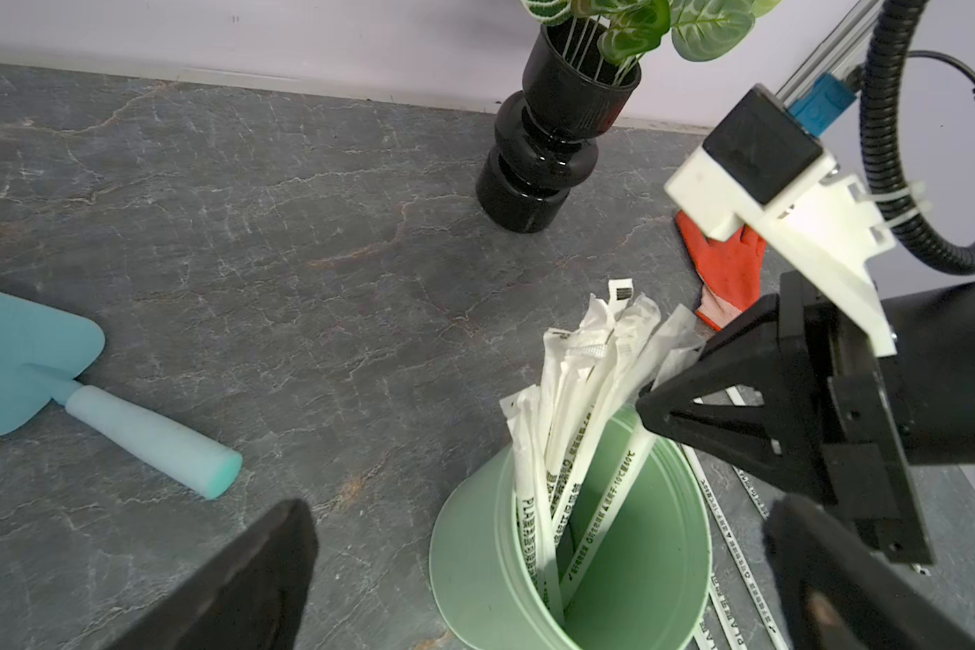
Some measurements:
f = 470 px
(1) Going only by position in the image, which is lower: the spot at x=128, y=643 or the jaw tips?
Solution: the spot at x=128, y=643
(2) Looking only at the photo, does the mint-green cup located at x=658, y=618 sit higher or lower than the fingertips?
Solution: lower
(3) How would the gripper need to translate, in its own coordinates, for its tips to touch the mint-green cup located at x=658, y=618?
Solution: 6.1 centimeters to the right / 15.8 centimeters down / 6.6 centimeters forward
